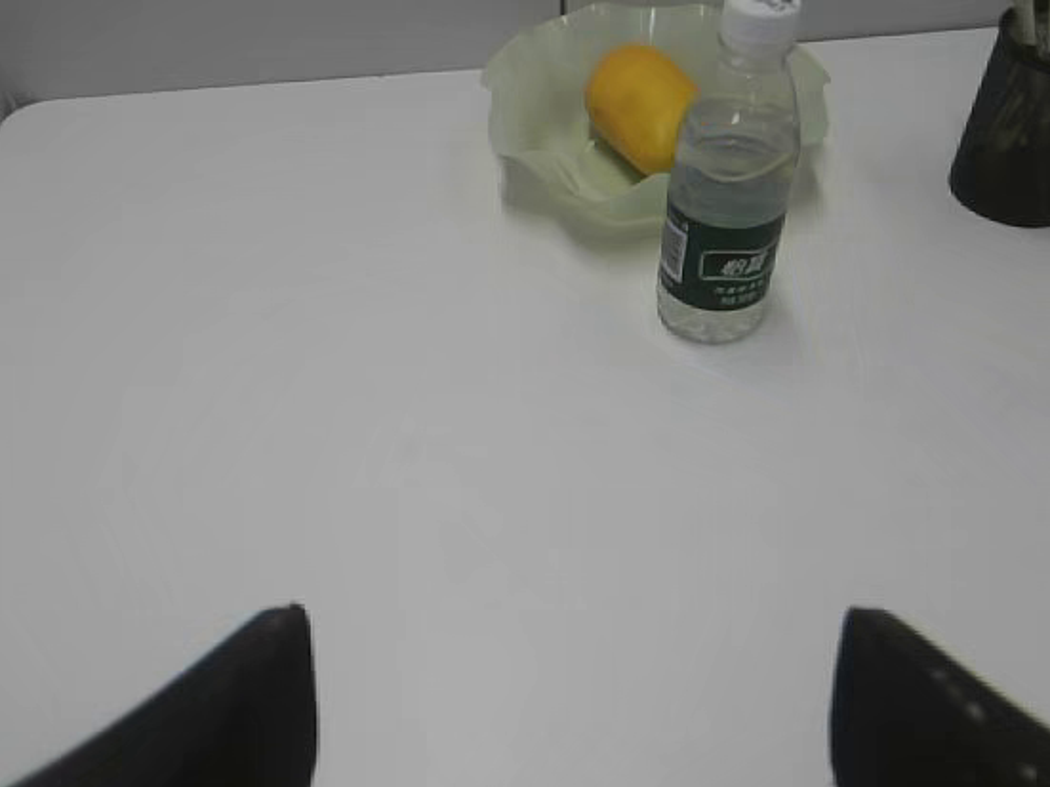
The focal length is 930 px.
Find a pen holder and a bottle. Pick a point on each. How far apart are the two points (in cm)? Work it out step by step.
Pen holder: at (1047, 119), depth ≈ 51.1 cm
Bottle: at (736, 143), depth ≈ 40.9 cm
Difference across the image ≈ 19.2 cm
Depth difference = 51.1 - 40.9 = 10.2 cm
Distance = sqrt(difference across the image^2 + depth difference^2) = sqrt(19.2^2 + 10.2^2) = 21.7 cm
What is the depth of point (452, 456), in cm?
43.9
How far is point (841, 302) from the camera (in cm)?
50.9
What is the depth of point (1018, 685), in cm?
36.2
